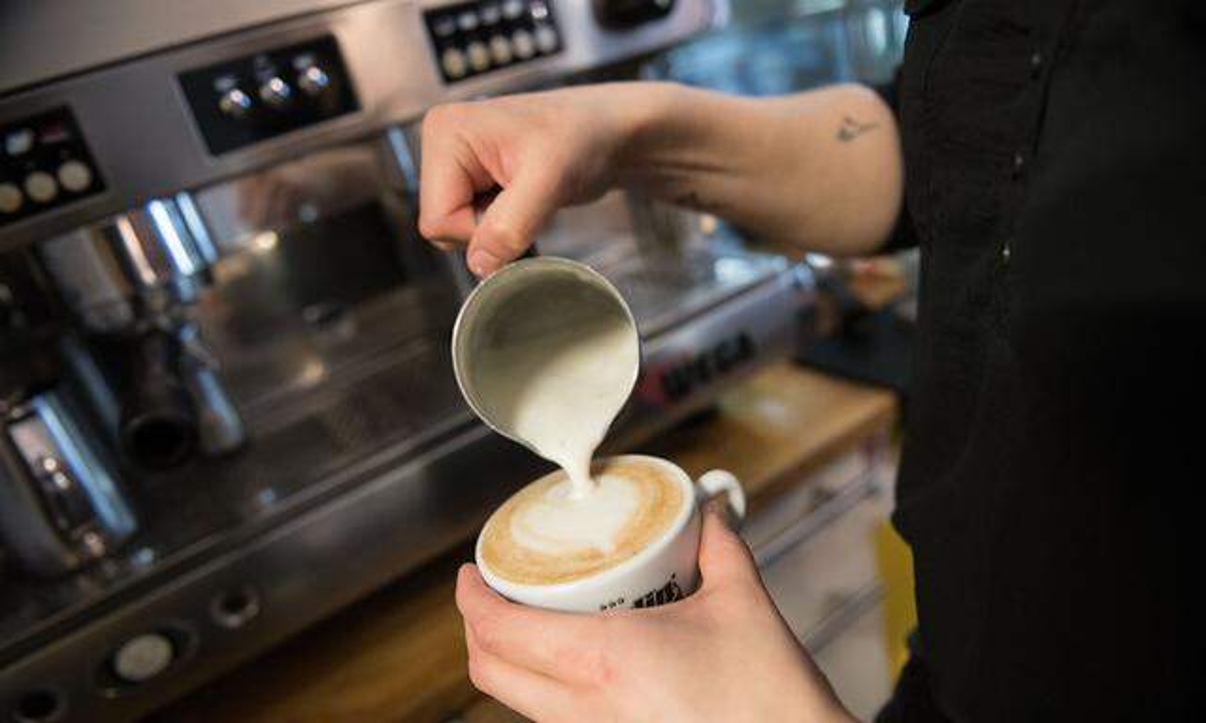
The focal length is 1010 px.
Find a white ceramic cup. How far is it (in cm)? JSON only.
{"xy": [645, 565], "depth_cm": 41.7}
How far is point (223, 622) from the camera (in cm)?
58.0
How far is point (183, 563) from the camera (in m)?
0.57
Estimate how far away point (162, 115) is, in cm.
57.7
